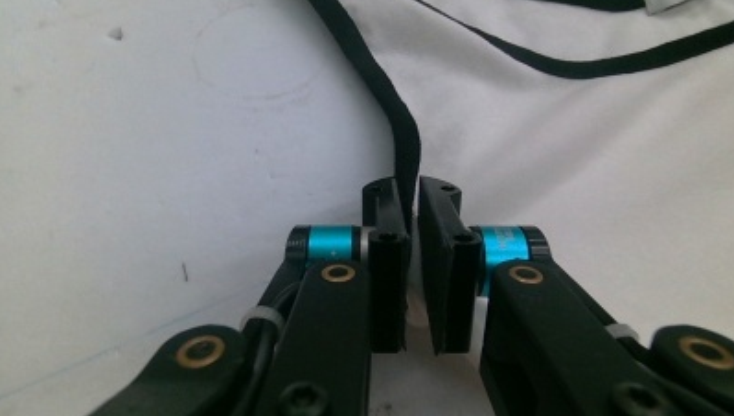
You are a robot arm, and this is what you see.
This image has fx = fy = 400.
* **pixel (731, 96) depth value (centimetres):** 14.9
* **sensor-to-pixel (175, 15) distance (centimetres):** 15.7
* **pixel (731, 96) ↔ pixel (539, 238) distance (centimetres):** 13.1
